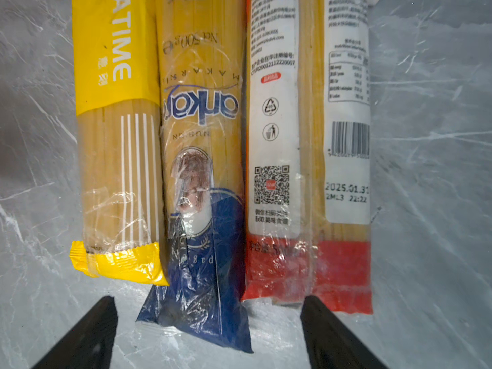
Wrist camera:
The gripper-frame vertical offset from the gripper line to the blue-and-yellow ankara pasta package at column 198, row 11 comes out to 5in up.
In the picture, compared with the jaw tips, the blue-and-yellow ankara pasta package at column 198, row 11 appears higher.
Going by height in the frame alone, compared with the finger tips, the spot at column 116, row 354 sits lower.
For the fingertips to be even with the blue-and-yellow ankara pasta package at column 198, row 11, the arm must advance 5in.
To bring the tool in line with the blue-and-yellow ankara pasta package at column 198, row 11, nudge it left.
